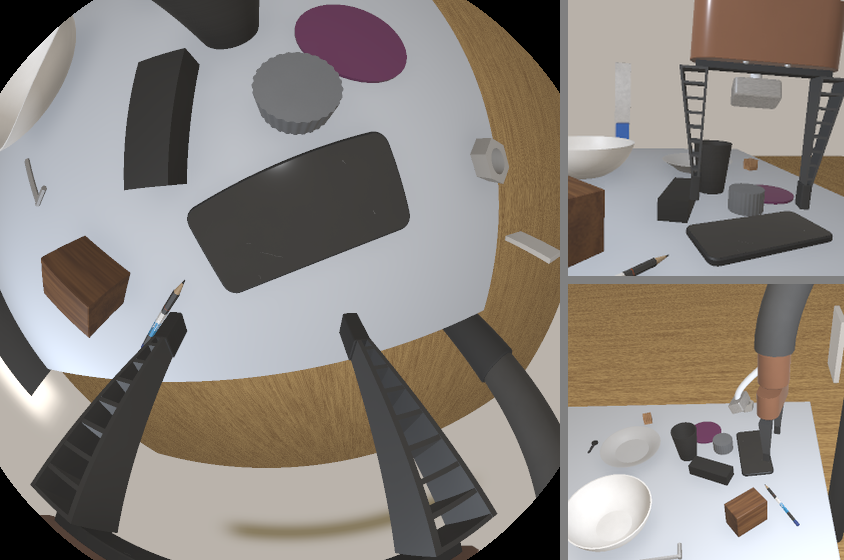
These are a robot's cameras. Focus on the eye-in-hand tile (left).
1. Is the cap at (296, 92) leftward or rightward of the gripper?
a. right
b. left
a.
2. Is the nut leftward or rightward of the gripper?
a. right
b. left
a.
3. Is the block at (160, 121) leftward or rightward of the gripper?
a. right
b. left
b.
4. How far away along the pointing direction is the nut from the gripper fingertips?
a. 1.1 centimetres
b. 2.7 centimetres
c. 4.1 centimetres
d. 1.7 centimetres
c.
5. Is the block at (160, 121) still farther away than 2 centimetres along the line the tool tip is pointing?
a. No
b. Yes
b.
